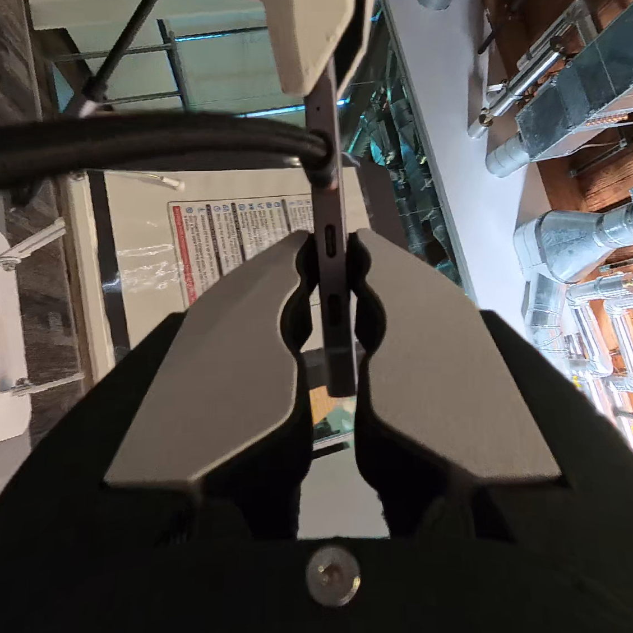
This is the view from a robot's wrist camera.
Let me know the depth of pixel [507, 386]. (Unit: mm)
Approx. 79 millimetres.

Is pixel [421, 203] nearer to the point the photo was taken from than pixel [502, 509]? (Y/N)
N.

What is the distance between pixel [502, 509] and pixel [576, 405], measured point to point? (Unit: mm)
Approx. 24 millimetres.

